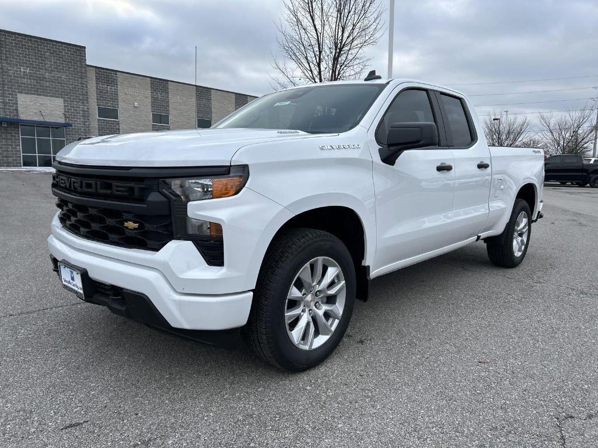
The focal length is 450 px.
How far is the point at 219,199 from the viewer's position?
216 centimetres

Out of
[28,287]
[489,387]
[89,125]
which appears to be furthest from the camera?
[89,125]

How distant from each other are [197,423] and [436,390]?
131 centimetres

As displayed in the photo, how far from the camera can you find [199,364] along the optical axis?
2.82m

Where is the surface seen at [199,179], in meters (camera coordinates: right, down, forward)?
(-0.48, -0.22, 2.18)

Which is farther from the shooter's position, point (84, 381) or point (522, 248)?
point (522, 248)

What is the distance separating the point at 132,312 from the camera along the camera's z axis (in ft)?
7.66

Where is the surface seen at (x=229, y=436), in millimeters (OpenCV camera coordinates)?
(-327, 1003, 2127)

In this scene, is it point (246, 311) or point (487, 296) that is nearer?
point (246, 311)

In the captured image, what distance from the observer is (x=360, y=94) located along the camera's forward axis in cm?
341

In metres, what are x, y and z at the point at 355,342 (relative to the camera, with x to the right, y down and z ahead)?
(0.40, 0.83, 3.17)

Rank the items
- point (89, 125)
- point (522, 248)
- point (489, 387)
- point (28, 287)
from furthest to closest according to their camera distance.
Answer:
1. point (89, 125)
2. point (522, 248)
3. point (28, 287)
4. point (489, 387)

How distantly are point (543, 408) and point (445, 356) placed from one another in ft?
2.27

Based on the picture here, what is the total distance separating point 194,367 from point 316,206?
4.11ft

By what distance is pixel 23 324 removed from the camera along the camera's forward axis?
3381mm

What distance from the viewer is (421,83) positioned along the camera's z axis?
12.7 feet

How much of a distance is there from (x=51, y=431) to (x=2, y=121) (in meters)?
29.2

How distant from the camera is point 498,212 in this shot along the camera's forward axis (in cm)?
465

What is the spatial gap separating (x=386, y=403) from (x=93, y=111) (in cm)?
3202

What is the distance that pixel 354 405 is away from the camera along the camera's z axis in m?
2.38

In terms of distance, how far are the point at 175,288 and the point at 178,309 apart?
0.34ft

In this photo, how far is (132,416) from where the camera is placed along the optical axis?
89.0 inches

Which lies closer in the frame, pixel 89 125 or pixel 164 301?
pixel 164 301
